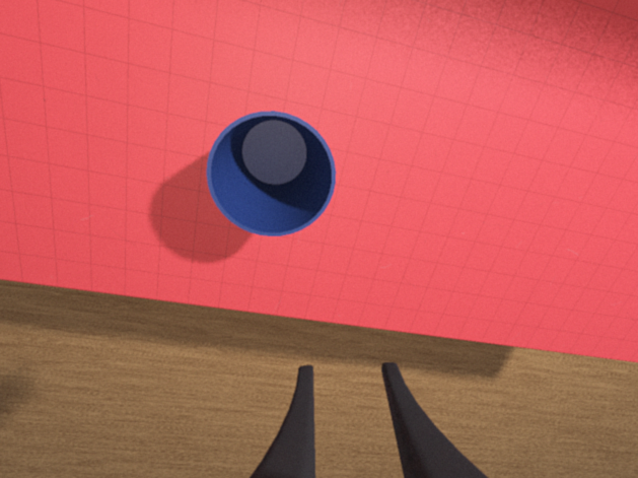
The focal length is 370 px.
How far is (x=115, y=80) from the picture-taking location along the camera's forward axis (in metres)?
0.30

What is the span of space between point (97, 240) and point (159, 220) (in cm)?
6.5

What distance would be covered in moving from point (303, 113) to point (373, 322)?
24.9 centimetres

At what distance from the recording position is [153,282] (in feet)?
1.27

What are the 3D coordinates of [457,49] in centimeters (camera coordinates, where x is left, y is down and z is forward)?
(-12.0, -16.3, 31.8)

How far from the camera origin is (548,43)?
0.32 metres

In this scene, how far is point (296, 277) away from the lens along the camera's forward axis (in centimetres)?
40.1

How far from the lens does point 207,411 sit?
4.506 ft

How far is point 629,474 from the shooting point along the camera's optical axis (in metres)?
1.80

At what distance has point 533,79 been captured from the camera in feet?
1.10

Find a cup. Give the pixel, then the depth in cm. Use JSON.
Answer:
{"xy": [271, 174], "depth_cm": 34.6}

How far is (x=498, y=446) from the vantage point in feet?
5.30

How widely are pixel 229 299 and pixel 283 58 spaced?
24.8cm

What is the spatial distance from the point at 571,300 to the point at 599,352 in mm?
110

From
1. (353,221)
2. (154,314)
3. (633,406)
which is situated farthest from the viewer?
(633,406)

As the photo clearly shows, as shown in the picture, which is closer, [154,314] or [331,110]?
[331,110]

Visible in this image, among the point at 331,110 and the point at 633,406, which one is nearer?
the point at 331,110

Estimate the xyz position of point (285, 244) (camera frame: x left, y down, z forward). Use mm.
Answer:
(35, 5, 382)
